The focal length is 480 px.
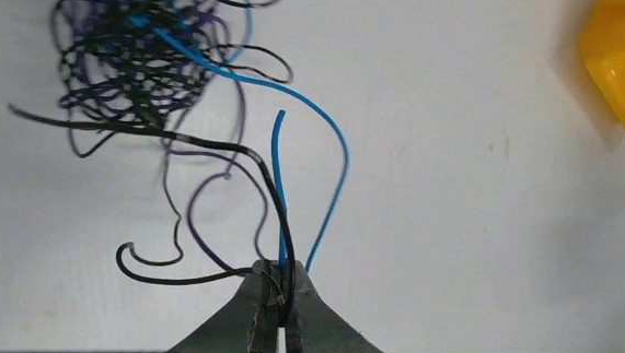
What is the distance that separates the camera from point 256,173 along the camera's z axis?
0.822 feet

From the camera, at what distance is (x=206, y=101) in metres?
0.230

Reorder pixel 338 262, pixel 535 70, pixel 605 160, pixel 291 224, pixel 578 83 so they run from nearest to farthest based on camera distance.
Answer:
pixel 291 224, pixel 338 262, pixel 535 70, pixel 578 83, pixel 605 160

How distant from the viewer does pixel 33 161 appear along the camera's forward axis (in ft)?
0.646

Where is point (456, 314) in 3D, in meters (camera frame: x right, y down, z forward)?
(0.107, 0.103, 0.353)

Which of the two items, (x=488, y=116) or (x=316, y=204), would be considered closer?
(x=316, y=204)

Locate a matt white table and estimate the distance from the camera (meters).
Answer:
[474,219], 0.341 meters

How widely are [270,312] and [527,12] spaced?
305 millimetres

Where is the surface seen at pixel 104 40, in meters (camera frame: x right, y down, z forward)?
(-0.088, -0.057, 0.198)

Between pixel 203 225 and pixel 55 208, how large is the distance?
0.228ft

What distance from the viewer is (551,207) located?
0.383m

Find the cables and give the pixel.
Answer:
[135,44]

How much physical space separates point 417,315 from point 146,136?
222 millimetres

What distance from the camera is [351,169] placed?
11.04 inches

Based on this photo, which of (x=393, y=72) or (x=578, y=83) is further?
(x=578, y=83)

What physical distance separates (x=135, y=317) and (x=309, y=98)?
5.72 inches

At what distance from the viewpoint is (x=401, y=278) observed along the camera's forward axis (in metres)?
0.318

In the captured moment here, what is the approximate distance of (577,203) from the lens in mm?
400

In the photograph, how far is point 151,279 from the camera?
232mm
